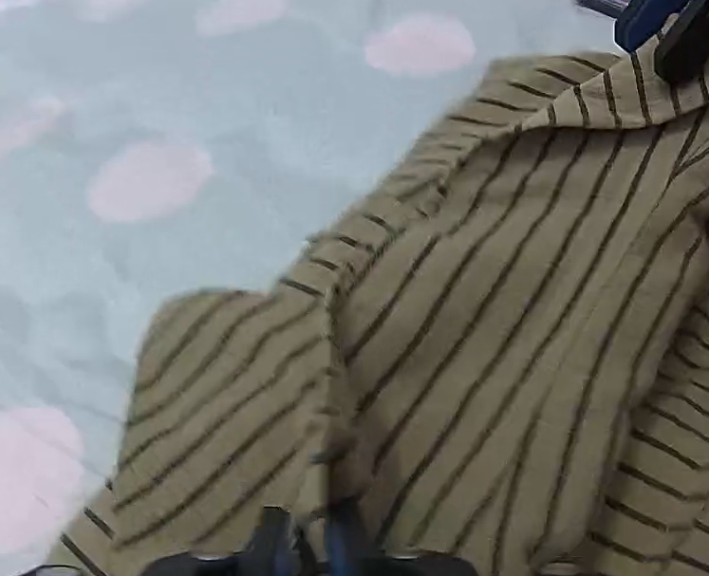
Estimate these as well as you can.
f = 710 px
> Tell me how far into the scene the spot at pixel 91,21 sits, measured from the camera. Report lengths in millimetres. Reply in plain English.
Along the camera's viewing axis, the spot at pixel 91,21 is 525mm out.
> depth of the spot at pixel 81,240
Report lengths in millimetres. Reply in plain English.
Seen from the camera, the spot at pixel 81,240 lies at a depth of 349mm.
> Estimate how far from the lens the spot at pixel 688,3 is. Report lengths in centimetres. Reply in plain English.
The range from the camera to the spot at pixel 688,3 is 20.7cm.
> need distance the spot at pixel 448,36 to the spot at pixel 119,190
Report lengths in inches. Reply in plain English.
A straight line from the spot at pixel 448,36 to the spot at pixel 119,190 would be 8.6in long.
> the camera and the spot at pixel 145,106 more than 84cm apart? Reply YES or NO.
NO.
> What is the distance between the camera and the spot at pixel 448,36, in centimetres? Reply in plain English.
From the lens, the spot at pixel 448,36 is about 41.9cm away.
